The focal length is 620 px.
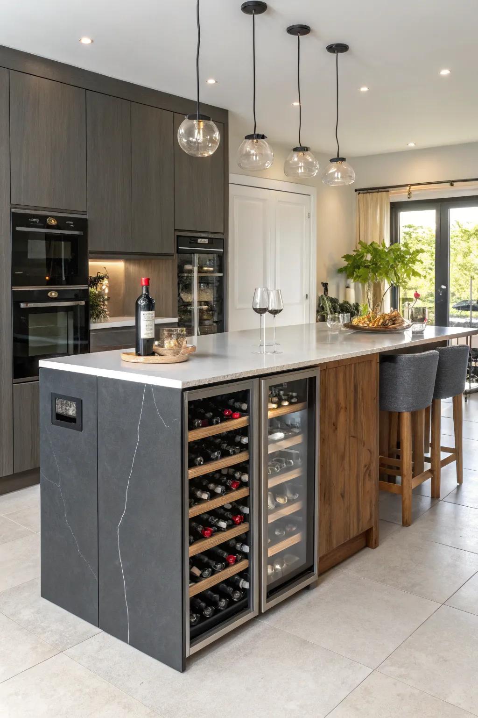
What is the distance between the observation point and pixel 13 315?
3871mm

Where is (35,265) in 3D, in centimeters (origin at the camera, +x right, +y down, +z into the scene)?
(-131, -60, 399)

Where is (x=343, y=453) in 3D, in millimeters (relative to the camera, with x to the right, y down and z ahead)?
(468, 420, 2771)

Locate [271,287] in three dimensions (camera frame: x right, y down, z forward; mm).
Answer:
(368, -796, 6938)

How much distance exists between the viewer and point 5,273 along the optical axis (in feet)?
12.5

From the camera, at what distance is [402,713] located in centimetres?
185

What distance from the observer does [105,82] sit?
4352mm

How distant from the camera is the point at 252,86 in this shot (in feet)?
15.4

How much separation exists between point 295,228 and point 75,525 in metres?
5.40

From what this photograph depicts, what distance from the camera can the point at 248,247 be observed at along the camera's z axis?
6.54 meters

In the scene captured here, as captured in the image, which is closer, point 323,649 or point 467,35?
point 323,649

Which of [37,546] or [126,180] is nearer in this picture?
[37,546]

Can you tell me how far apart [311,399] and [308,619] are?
2.79ft

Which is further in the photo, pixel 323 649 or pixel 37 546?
pixel 37 546

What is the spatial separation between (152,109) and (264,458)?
3.40 m

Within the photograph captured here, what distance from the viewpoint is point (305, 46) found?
3.85 meters

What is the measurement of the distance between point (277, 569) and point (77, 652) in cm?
80

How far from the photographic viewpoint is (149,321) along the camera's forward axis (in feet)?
7.83

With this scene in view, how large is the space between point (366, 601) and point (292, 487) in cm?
54

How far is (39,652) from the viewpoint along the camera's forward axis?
2.16 meters

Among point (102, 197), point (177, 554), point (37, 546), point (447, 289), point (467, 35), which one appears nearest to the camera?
point (177, 554)

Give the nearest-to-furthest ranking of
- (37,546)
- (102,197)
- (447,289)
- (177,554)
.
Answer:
1. (177,554)
2. (37,546)
3. (102,197)
4. (447,289)

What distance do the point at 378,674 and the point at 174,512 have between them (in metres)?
0.86
